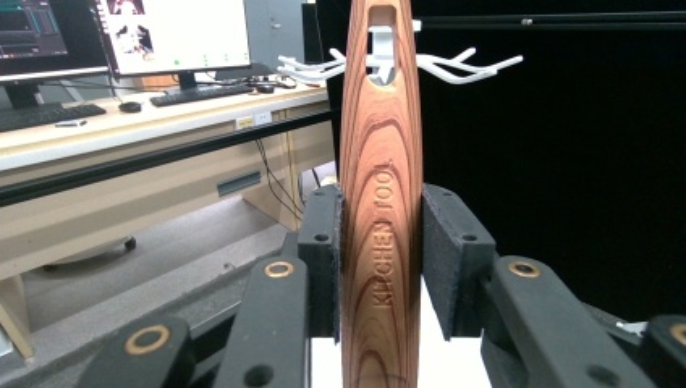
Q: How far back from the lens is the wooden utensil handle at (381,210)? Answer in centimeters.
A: 9.6 centimeters
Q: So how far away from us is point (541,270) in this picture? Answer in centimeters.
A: 6.9 centimeters
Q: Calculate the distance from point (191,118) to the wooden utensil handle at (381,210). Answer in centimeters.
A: 134.3 centimeters
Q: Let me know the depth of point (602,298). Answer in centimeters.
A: 83.9 centimeters
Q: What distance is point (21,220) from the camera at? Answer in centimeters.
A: 109.0 centimeters
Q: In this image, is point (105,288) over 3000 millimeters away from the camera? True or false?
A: False
